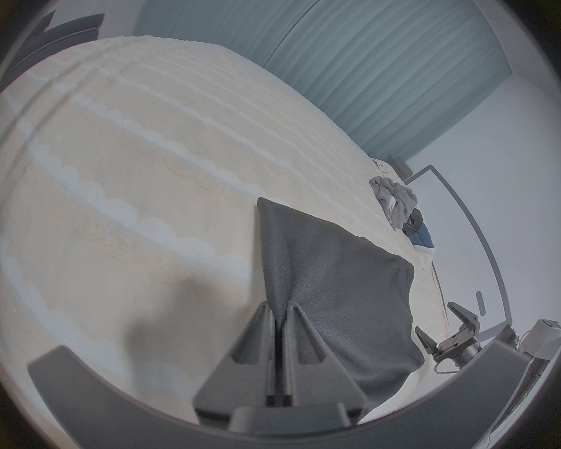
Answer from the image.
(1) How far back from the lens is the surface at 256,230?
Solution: 5.0 inches
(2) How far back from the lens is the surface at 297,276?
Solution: 4.7 inches
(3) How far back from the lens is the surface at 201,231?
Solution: 3.9 inches
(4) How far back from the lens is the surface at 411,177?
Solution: 48.7 inches
